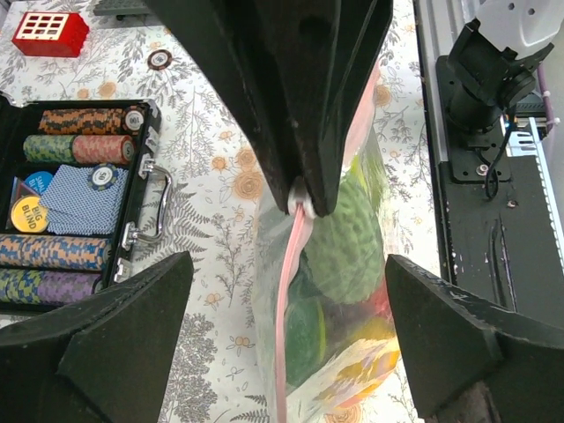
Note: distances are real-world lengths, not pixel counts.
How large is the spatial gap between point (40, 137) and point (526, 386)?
23.59 inches

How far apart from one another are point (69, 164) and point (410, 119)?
470 millimetres

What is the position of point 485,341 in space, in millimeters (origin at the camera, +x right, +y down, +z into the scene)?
(40, 26, 73)

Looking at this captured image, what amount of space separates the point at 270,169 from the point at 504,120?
1.608ft

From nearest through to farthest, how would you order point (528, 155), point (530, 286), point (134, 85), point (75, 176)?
point (530, 286)
point (528, 155)
point (75, 176)
point (134, 85)

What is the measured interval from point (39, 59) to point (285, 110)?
0.703m

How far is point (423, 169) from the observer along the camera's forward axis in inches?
19.08

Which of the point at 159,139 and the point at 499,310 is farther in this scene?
the point at 159,139

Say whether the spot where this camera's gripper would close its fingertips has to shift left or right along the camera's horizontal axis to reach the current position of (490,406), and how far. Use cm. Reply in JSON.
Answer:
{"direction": "right", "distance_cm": 3.8}

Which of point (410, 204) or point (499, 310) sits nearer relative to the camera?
point (499, 310)

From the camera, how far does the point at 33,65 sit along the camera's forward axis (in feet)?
2.082

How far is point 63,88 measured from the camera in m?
0.608

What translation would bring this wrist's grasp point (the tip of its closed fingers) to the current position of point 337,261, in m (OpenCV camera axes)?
(0.022, 0.001, 0.012)

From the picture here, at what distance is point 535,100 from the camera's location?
499mm

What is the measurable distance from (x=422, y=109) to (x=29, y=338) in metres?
0.537

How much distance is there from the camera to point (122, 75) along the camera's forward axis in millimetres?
604

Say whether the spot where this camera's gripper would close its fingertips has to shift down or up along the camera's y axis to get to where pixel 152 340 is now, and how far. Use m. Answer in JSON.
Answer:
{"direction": "down", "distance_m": 0.018}

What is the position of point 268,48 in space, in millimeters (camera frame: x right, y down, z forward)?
(-3, -40, 94)

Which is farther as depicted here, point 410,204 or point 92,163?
point 92,163

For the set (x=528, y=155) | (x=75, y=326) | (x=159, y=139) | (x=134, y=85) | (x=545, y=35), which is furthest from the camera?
(x=134, y=85)

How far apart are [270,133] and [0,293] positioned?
0.475 metres

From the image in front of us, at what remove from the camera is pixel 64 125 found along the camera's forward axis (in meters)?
0.529

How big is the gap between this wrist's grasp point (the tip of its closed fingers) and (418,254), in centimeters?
33.9

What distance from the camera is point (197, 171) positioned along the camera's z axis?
20.57 inches

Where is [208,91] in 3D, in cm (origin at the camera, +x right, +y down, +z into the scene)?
(-11.0, -18.0, 57.2)

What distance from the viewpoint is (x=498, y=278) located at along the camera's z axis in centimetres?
42.2

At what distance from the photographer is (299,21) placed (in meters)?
0.082
